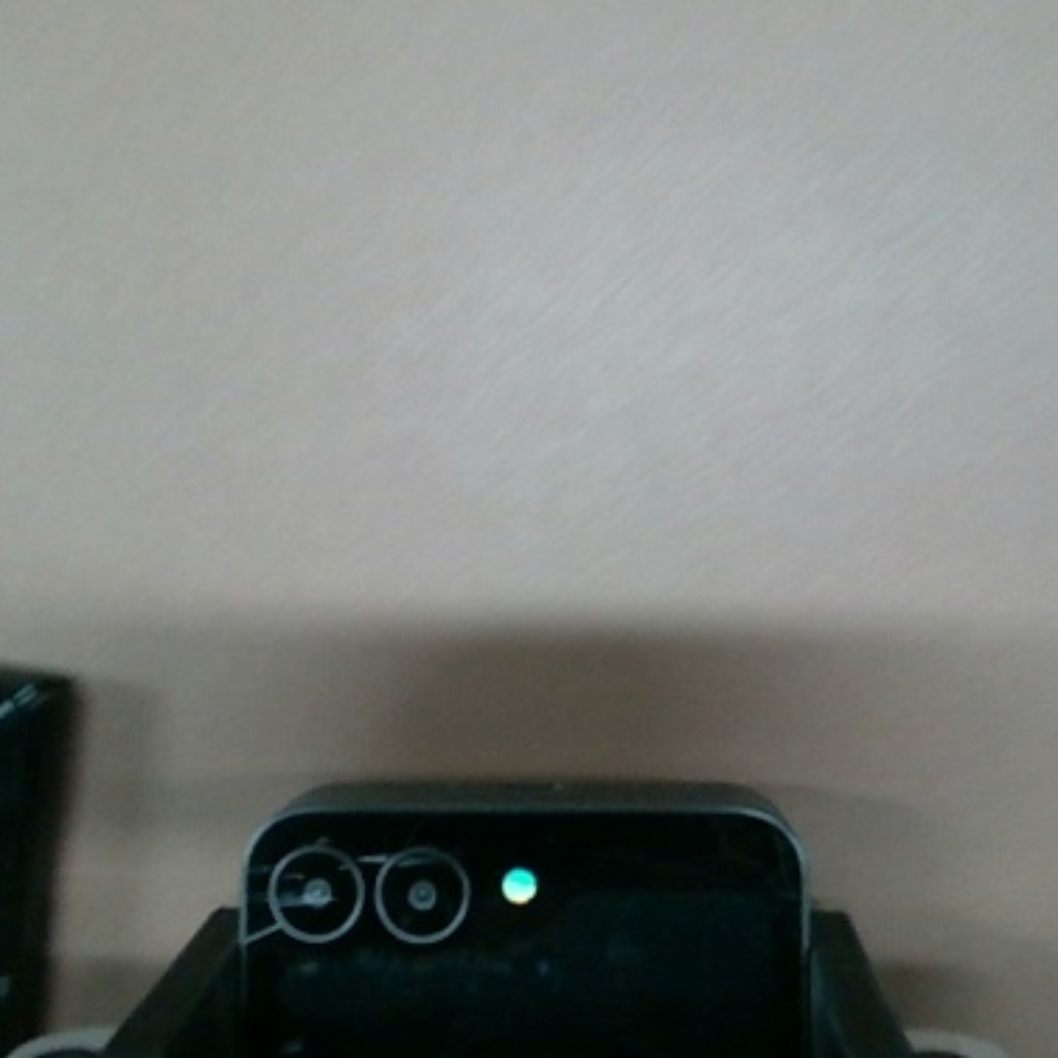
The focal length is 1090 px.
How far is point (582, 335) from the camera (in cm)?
15.4
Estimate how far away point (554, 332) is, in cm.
15.4
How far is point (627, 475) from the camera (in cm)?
15.4
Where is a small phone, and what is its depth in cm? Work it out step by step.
Position in the image: (529, 992)
Edge pixels: (245, 992), (806, 992)
Size in the image = 806 - 245 = 561 px
True size ≈ 6.9 cm
Depth = focal length × true size / size in the image = 1090 × 6.9 / 561 = 13.4 cm
